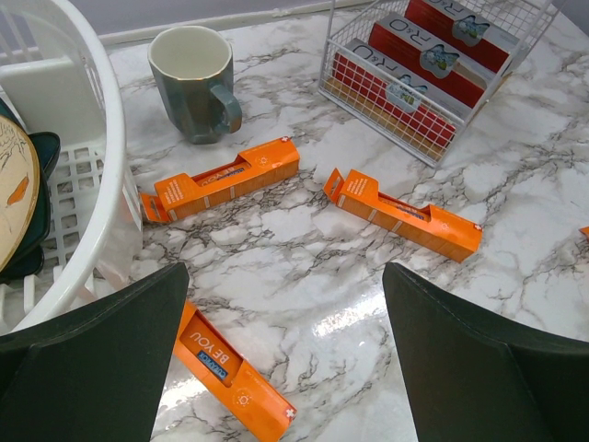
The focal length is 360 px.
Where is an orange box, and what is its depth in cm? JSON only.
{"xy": [436, 229], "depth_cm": 38.5}
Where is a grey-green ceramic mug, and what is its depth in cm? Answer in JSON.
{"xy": [190, 57], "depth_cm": 38.6}
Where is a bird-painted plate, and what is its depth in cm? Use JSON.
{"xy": [19, 161], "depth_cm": 32.1}
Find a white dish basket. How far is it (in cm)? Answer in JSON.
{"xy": [58, 80], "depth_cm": 35.7}
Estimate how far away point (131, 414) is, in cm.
10.0
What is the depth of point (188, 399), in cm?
31.9
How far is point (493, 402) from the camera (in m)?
0.07
